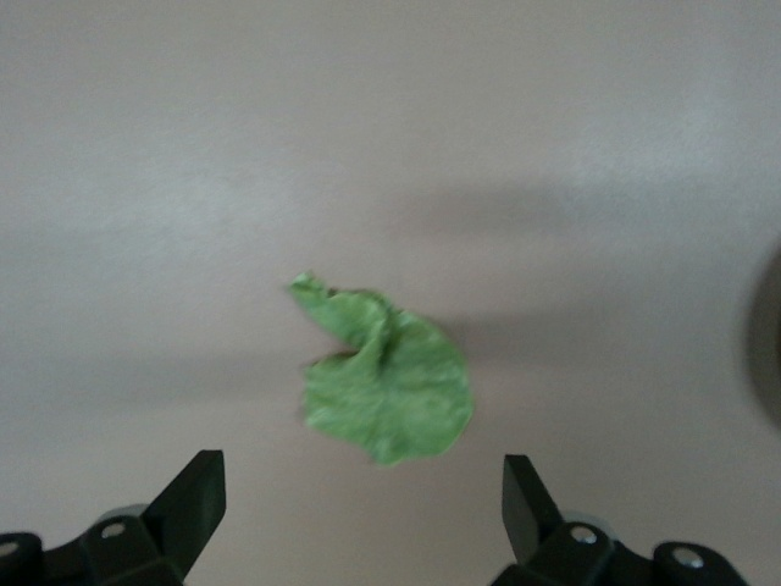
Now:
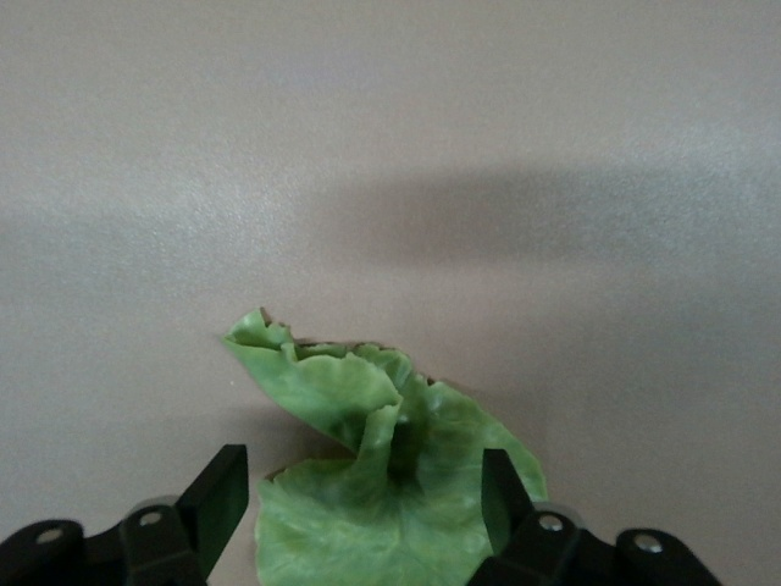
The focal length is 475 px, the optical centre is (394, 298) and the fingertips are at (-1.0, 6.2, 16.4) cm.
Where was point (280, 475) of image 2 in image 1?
[316, 365]
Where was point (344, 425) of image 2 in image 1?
[354, 334]
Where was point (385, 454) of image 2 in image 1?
[375, 351]
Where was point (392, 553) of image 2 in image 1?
[380, 406]
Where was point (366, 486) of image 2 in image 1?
[365, 369]
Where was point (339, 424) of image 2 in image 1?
[351, 333]
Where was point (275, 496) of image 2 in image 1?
[313, 377]
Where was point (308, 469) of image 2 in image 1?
[332, 360]
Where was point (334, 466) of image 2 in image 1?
[348, 358]
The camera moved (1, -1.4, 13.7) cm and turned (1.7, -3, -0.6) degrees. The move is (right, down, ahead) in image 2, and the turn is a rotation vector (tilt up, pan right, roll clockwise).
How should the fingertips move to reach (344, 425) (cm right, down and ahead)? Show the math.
Match in image 1: (354, 334)
Lens distortion: small
Corrected for the turn = (354, 334) rotated by (-1.7, 3, 0.6) degrees = (378, 348)
Disparity in y = 348 - 425 = -77 px
Pixels from centre = 348 - 298 = 50 px
Depth = (focal length * move down - pixels from centre * move ahead) / disparity = (475 * (-1.4) - 50 * 13.7) / (-77) = (-665 - 685) / (-77) = -1350 / (-77) = 17.5 cm
Right of the camera = (x - centre x) * depth / focal length = (344 - 394) * 17.5 / 475 = -1.8 cm
Down from the camera = (y - centre y) * depth / focal length = (425 - 298) * 17.5 / 475 = 4.7 cm
Offset = (right, down, depth) - fingertips = (-1.8, 4.7, 17.5) - (-1.0, 6.2, 16.4) = (-0.8, -1.5, 1.1) cm
Between the fingers? maybe
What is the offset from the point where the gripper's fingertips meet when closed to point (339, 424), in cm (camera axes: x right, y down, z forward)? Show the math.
Match in image 1: (351, 333)
Lens distortion: small
Corrected for the turn = (351, 333) rotated by (-1.7, 3, 0.6) degrees = (375, 347)
Disparity in y = 347 - 424 = -77 px
Pixels from centre = 347 - 298 = 49 px
Depth = (focal length * move down - pixels from centre * move ahead) / disparity = (475 * (-1.4) - 49 * 13.7) / (-77) = (-665 - 671.3) / (-77) = -1336.3 / (-77) = 17.4 cm
Right of the camera = (x - centre x) * depth / focal length = (339 - 394) * 17.4 / 475 = -2.0 cm
Down from the camera = (y - centre y) * depth / focal length = (424 - 298) * 17.4 / 475 = 4.6 cm
Offset = (right, down, depth) - fingertips = (-2.0, 4.6, 17.4) - (-1.0, 6.2, 16.4) = (-1.0, -1.6, 1.0) cm
Between the fingers? maybe
